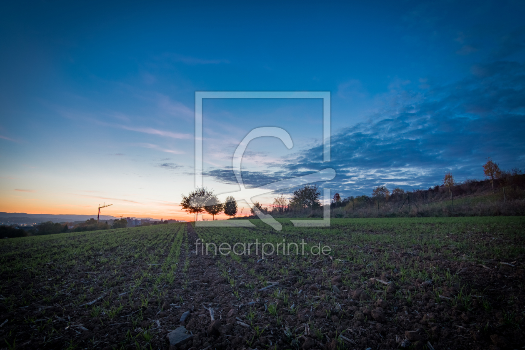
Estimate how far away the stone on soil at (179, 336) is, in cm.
246.7
